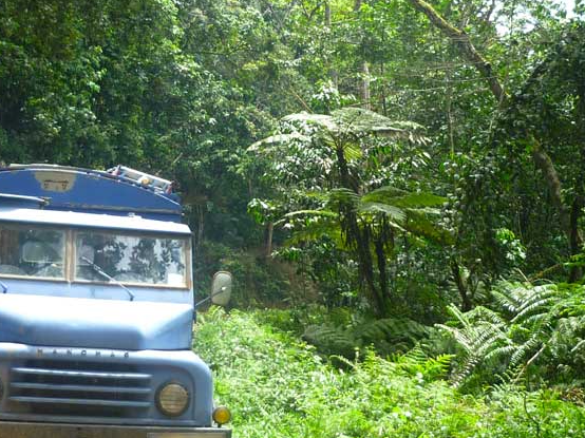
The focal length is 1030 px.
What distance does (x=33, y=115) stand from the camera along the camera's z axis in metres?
28.6

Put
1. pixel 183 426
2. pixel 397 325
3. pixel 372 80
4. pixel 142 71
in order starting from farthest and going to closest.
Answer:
pixel 142 71, pixel 372 80, pixel 397 325, pixel 183 426

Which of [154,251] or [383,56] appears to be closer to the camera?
[154,251]

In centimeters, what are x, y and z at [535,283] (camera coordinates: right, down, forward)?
(330, 87, 1399)

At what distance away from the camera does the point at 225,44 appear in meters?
33.4

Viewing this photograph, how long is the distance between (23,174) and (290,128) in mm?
8362

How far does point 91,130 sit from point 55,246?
21947 mm

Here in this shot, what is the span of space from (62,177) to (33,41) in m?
12.1

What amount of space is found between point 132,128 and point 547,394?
2453 centimetres

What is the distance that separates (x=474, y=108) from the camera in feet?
63.5

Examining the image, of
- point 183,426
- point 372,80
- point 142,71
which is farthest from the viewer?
point 142,71

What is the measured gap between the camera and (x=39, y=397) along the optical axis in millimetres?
6853

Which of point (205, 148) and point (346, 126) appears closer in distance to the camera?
point (346, 126)

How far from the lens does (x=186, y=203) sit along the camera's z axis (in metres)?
36.7

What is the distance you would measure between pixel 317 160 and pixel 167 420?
36.4 ft

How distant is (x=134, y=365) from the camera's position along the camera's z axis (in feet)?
23.2

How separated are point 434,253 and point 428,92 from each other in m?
5.15

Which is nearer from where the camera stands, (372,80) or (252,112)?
(372,80)

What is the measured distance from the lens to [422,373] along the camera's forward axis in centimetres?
1157

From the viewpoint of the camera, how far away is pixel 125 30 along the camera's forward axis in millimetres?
23362

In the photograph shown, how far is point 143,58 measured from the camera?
1131 inches

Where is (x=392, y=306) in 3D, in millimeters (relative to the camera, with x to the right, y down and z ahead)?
(1641, 1435, 16993)

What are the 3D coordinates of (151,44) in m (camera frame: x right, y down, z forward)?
(-3.43, -4.24, 24.94)
